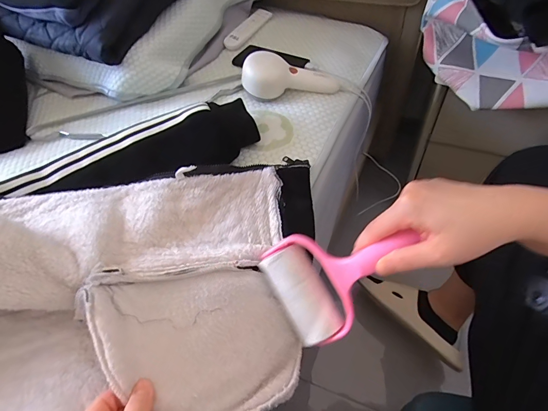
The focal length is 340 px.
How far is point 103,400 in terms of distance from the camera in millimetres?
292

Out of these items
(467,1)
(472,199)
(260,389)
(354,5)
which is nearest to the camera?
(472,199)

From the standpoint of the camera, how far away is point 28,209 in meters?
0.427

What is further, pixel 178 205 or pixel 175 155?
pixel 175 155

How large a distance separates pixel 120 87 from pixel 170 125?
0.175 m

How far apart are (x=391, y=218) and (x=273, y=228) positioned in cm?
17.0

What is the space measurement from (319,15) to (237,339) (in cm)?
75.4

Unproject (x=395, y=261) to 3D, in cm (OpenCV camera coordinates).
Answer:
(10.9, 5.0, 30.7)

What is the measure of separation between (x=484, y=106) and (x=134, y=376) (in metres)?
0.666

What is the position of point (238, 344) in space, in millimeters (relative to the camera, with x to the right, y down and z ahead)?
(-36, 141, 349)

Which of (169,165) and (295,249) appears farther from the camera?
(169,165)

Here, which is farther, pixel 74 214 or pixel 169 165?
pixel 169 165

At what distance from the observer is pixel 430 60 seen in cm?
66.5

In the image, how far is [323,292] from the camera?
0.358m

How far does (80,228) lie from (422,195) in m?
0.352

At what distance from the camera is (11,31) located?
25.41 inches

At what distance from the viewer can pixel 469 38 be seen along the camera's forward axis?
1.996ft

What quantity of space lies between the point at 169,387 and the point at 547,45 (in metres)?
0.675

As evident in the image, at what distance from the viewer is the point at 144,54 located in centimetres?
61.1

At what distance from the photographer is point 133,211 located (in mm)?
423

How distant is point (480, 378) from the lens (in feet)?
1.454

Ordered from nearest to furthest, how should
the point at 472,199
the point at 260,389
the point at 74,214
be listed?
the point at 472,199 → the point at 260,389 → the point at 74,214

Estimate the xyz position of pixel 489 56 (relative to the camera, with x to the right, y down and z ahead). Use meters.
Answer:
(0.381, -0.264, 0.610)
